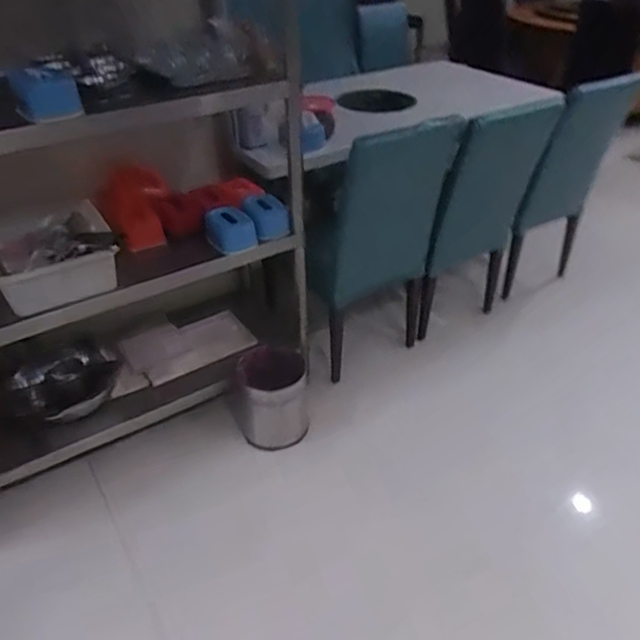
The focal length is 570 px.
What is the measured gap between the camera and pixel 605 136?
1836 millimetres

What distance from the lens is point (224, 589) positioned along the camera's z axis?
1.526 meters

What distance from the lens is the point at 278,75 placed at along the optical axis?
1247mm

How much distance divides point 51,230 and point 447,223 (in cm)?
121.1

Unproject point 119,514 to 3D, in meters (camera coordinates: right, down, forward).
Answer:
(-0.554, 0.537, 1.571)

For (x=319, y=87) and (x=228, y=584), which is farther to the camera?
(x=319, y=87)

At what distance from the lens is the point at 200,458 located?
169.1 cm

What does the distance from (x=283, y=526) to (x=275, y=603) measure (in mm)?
219

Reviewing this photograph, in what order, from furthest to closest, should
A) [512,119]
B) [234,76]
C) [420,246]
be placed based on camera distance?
[420,246], [512,119], [234,76]

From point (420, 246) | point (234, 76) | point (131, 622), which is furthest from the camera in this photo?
point (420, 246)

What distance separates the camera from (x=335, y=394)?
6.342ft

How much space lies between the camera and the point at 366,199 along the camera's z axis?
66.72 inches

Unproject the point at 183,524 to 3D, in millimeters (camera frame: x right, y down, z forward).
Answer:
(-386, 576, 1603)

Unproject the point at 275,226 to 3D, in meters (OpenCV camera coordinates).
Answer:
(-0.118, -0.250, 1.510)

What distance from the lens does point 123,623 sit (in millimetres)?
1421

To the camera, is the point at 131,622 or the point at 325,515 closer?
the point at 131,622

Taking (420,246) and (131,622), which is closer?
(131,622)

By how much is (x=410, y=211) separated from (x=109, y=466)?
3.805 feet

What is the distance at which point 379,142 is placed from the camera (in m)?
1.504

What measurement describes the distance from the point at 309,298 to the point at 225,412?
1.606 ft

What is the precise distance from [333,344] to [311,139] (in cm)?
67.8

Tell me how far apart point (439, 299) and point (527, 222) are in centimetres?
43.5

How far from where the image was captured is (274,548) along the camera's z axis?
1624 millimetres
